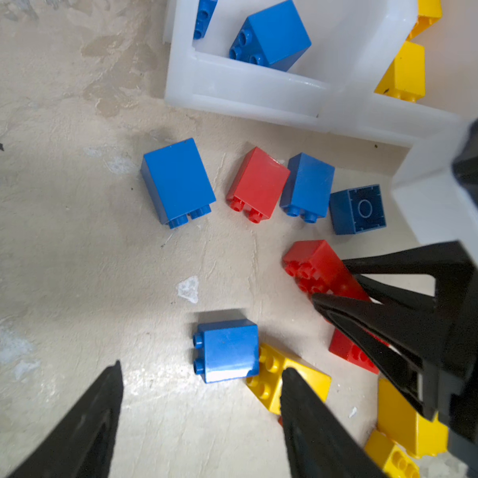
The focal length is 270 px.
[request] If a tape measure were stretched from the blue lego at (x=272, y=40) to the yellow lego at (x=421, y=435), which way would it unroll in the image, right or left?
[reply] Right.
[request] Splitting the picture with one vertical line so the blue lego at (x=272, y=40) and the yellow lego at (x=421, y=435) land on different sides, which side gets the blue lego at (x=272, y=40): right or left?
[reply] Left.
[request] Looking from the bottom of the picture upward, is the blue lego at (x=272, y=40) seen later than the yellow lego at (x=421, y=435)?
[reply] Yes.
